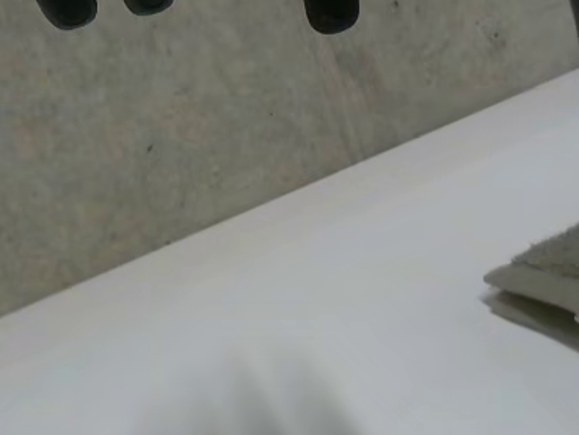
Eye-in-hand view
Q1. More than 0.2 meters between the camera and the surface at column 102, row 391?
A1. yes

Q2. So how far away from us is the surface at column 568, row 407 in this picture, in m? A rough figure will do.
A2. About 0.21 meters.

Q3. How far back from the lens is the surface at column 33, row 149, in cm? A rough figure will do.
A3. 60 centimeters, roughly.

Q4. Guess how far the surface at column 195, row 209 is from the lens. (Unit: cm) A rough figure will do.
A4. Looks like 66 centimeters.

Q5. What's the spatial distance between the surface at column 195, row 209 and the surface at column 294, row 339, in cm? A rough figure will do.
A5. roughly 34 centimeters

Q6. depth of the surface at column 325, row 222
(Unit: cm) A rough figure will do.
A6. It's roughly 52 centimeters from the lens.

